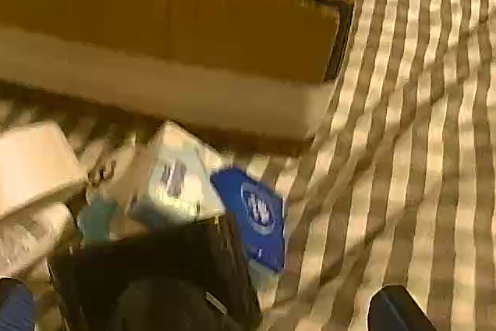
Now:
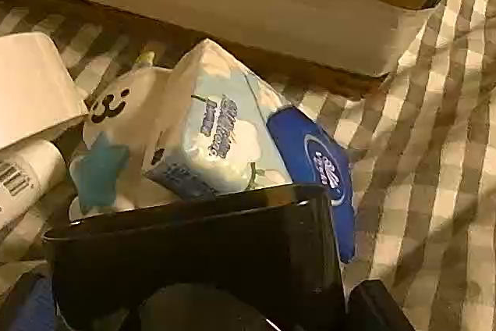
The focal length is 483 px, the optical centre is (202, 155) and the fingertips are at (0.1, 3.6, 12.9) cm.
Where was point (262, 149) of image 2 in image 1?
[205, 194]
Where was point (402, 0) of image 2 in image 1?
[307, 79]
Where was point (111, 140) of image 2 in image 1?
[104, 198]
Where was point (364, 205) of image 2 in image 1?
[295, 234]
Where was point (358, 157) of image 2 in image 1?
[295, 201]
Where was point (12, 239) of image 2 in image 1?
[37, 271]
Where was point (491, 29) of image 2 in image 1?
[411, 87]
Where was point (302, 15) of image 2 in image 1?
[238, 99]
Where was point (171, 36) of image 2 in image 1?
[147, 122]
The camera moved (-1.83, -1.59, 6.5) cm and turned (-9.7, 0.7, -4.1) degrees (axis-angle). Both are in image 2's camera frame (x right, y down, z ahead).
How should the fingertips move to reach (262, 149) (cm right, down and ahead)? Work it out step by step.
Same point in image 1: (205, 194)
Lens distortion: small
Without the rotation = (205, 194) rotated by (9.7, -0.7, 4.1) degrees = (199, 112)
Disparity in x = 199 − 262 = -63 px
Pixels from centre = 199 − 202 = -3 px
Depth = (focal length × move right − pixels from centre × move ahead) ÷ disparity = (483 × (-1.83) − (-3) × 6.5) ÷ (-63) = (-883.89 − (-19.5)) ÷ (-63) = -864.39 ÷ (-63) = 13.7 cm
Right of the camera = (x − centre x) × depth ÷ focal length = (262 − 202) × 13.7 ÷ 483 = 1.7 cm
Down from the camera = (y − centre y) × depth ÷ focal length = (149 − 155) × 13.7 ÷ 483 = -0.2 cm
Offset = (right, down, depth) − fingertips = (1.7, -0.2, 13.7) − (0.1, 3.6, 12.9) = (1.6, -3.8, 0.8) cm
Is that point where the fingertips would close? no
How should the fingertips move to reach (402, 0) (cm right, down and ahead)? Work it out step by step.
Same point in image 1: (307, 79)
Lens distortion: too large to triangulate
Estimated depth ≈ 14.9 cm
Right of the camera ≈ 6.9 cm
Down from the camera ≈ -5.3 cm
Offset = (right, down, depth) − fingertips = (6.9, -5.3, 14.9) − (0.1, 3.6, 12.9) = (6.8, -8.9, 2.0) cm
Is that point where the fingertips would close? no
